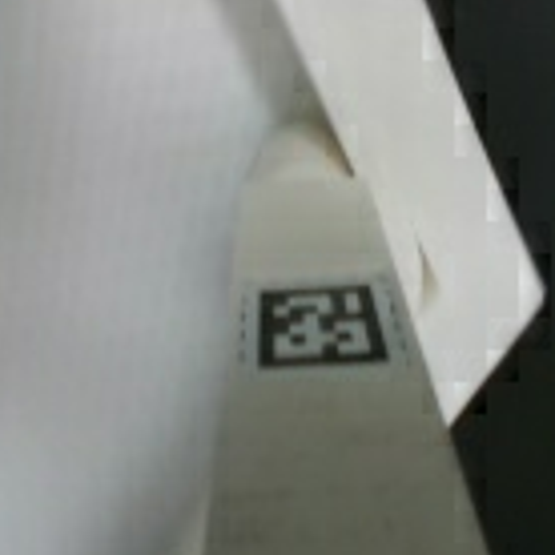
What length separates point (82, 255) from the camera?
0.191 m

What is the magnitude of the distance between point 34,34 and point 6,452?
7.6cm

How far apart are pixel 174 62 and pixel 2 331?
7.1 centimetres

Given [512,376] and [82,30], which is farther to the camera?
[512,376]

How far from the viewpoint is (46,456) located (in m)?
0.204

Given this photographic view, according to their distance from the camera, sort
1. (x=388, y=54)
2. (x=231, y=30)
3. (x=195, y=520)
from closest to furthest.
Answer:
(x=388, y=54)
(x=231, y=30)
(x=195, y=520)

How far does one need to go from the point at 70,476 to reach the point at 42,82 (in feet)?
0.233

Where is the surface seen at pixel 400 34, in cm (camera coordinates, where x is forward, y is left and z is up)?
(15.2, -2.9, 3.3)

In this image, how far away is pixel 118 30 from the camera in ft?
0.585

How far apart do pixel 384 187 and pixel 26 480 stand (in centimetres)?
12.7

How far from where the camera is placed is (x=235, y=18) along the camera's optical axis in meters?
0.178

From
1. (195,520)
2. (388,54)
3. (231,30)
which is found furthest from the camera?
(195,520)

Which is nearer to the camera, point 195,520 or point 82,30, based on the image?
point 82,30

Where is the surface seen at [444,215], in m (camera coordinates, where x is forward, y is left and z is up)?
(0.161, -0.043, 0.009)

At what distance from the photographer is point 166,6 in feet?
0.580

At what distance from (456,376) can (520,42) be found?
5.8 centimetres

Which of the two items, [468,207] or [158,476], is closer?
[468,207]

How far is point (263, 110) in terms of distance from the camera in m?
0.183

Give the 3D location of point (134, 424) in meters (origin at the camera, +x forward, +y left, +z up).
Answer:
(0.202, 0.045, -0.026)

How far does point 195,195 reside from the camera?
0.188m

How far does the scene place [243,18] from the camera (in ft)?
0.582

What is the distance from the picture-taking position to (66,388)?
0.200 meters
